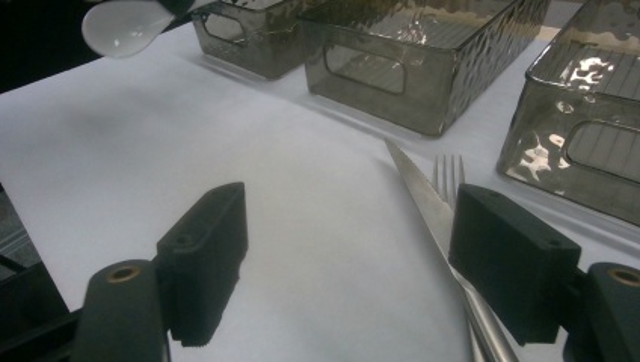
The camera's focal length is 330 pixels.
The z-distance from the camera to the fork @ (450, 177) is 0.243 meters.
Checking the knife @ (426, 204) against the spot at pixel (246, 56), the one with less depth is the knife @ (426, 204).
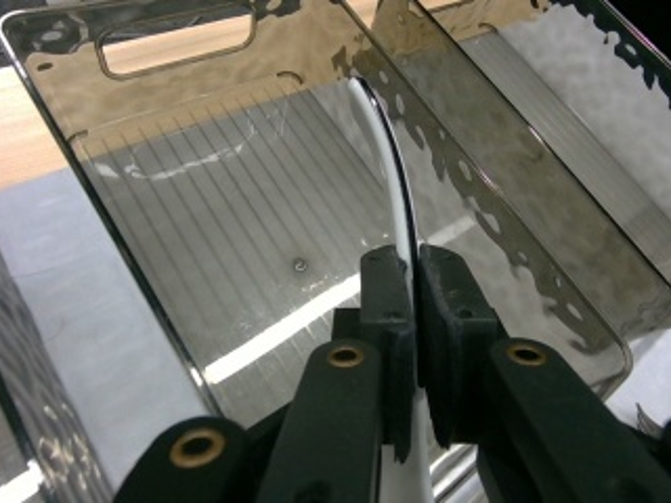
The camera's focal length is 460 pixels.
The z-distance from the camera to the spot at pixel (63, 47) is 0.219 meters.
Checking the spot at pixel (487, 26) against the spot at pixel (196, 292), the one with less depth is the spot at pixel (196, 292).
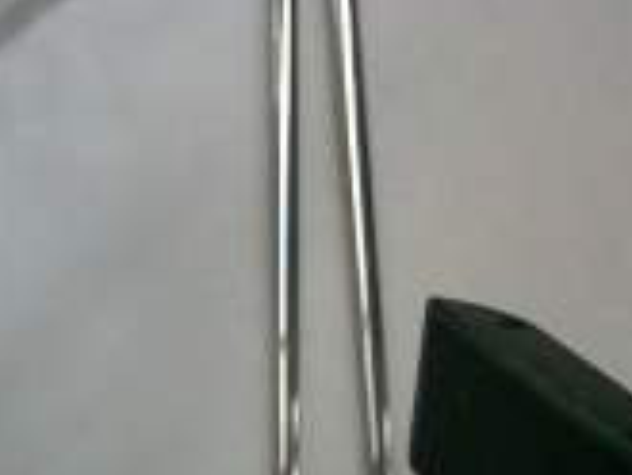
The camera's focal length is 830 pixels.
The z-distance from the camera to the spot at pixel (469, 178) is 0.212 meters.
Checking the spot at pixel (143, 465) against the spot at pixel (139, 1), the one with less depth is the spot at pixel (143, 465).
